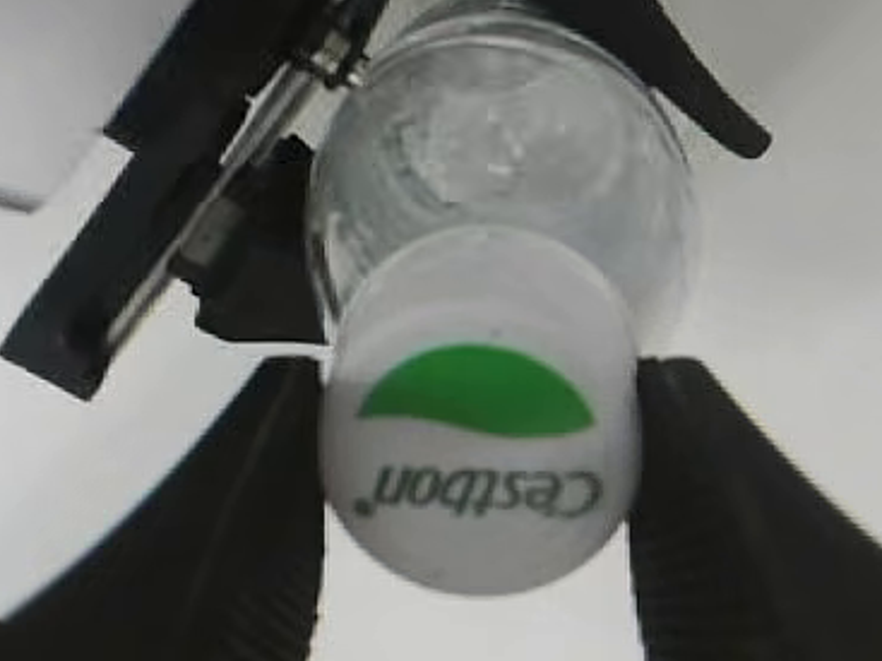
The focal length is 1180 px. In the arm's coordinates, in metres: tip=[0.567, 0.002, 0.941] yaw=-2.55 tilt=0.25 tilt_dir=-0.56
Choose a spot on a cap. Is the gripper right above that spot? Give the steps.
Cap: pixel (469, 438)
Going straight down, the gripper lands at: (482, 444)
Gap right in the picture ~ 0.000 m
Gap up in the picture ~ 0.005 m
Picture right, in the arm's axes = (cos(yaw), sin(yaw)) = (cos(-2.55), sin(-2.55)) = (-0.830, -0.558)
Picture up, in the arm's axes = (-sin(yaw), cos(yaw)) = (0.558, -0.830)
Move = gap right * picture right + gap up * picture up = 0.000 * (-0.830, -0.558) + 0.005 * (0.558, -0.830) = (0.003, -0.004) m
Goal = tip + move = (0.567, 0.002) + (0.003, -0.004) = (0.570, -0.002) m
Length of the move = sqrt(0.003**2 + (-0.004)**2) = 0.005 m
Lined up (within 0.02 m)? 0.005 < 0.02, so yes
